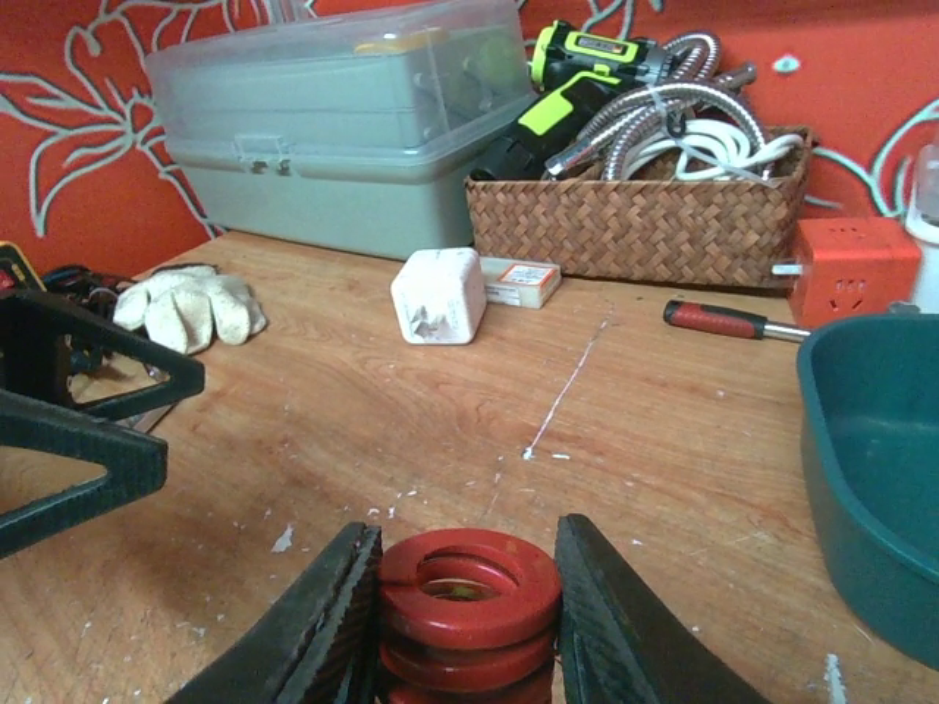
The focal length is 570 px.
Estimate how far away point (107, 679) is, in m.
0.25
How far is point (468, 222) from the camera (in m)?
0.55
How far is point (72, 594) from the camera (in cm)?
29.4
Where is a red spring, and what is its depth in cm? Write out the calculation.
Position in the image: (480, 653)
Endpoints: (383, 616), (556, 616)
Span in the image = 556 - 383 = 173 px
True span ≈ 2.5 cm
Distance = focal length × true span / span in the image = 570 × 2.5 / 173 = 8.2 cm
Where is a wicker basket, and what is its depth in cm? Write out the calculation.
Position in the image: (715, 233)
Endpoints: (490, 256), (801, 203)
Span in the image = √((801 - 490)² + (256 - 203)²) = 315 px
True span ≈ 24.6 cm
Distance = focal length × true span / span in the image = 570 × 24.6 / 315 = 44.5 cm
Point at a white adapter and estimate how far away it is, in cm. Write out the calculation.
Position in the image: (437, 289)
Endpoints: (438, 250), (438, 343)
Span in the image = 343 - 250 = 93 px
True span ≈ 7.3 cm
Distance = focal length × true span / span in the image = 570 × 7.3 / 93 = 44.7 cm
